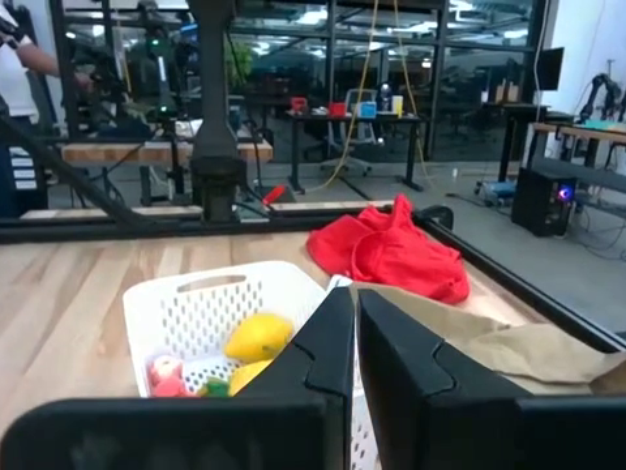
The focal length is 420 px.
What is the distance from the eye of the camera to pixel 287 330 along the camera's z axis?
38.2 centimetres

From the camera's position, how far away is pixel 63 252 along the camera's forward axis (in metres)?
0.63

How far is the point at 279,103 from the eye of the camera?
167.01 inches

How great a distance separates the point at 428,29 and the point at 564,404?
4886mm

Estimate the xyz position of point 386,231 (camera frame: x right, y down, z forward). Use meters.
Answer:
(0.107, -0.005, 0.614)

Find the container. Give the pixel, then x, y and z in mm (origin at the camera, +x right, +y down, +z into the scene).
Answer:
(189, 307), at (-111, 65, 389)

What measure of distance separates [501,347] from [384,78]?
4.34 meters

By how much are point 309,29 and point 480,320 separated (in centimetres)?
420.9

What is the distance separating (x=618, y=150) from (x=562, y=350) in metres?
3.82

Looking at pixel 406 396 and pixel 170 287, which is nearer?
pixel 406 396

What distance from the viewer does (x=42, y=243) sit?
2.164 ft

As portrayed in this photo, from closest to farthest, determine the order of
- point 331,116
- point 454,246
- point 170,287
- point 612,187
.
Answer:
point 170,287 < point 454,246 < point 612,187 < point 331,116

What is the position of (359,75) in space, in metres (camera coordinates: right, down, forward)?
(0.471, -1.621, 4.293)

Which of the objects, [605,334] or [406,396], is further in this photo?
[605,334]

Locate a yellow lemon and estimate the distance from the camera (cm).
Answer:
(258, 336), 37.0 cm

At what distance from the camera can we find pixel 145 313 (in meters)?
0.37

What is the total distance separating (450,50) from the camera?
439.7 centimetres

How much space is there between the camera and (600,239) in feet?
11.27

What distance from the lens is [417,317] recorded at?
447mm
